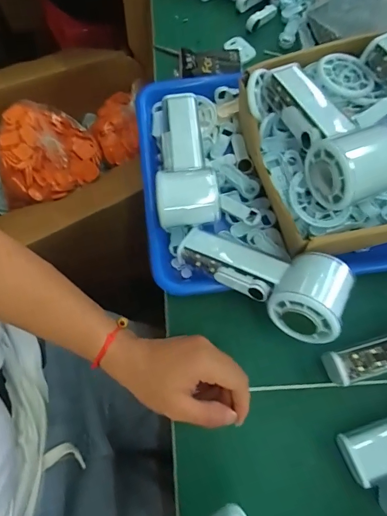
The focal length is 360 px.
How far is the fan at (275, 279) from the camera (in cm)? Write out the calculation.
Opposite edges: (176, 252), (348, 299)
Real size: about 16.0 cm
Size in pixels = sqrt((348 - 176)^2 + (299 - 252)^2) = 178 px
Distance = focal length * real size / size in pixels = 360 * 16.0 / 178 = 32.4 cm
